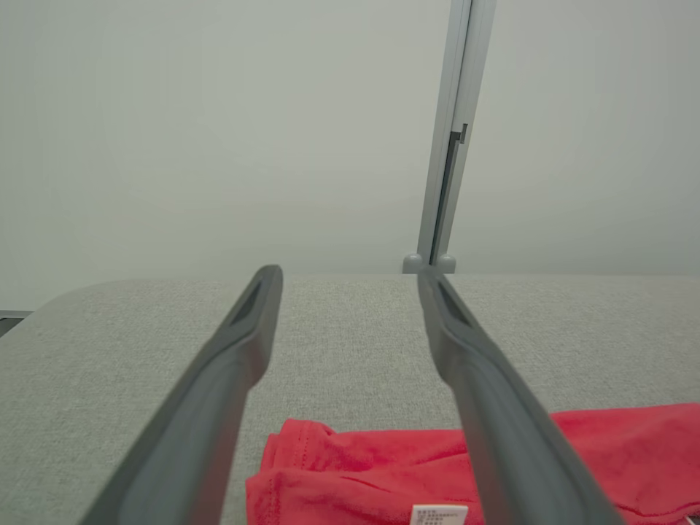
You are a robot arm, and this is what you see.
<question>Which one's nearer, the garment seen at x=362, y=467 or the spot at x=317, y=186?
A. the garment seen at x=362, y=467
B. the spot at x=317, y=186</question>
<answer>A</answer>
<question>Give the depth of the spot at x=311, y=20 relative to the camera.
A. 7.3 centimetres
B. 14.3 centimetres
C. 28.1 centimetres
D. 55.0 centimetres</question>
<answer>D</answer>
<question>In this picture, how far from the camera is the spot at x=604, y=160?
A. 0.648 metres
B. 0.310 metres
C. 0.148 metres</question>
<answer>A</answer>
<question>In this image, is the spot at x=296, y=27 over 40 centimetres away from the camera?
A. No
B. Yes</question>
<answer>B</answer>
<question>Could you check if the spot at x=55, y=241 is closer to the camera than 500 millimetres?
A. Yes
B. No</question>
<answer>B</answer>
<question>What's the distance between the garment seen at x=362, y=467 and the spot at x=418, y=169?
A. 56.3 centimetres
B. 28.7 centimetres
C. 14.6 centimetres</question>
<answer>A</answer>
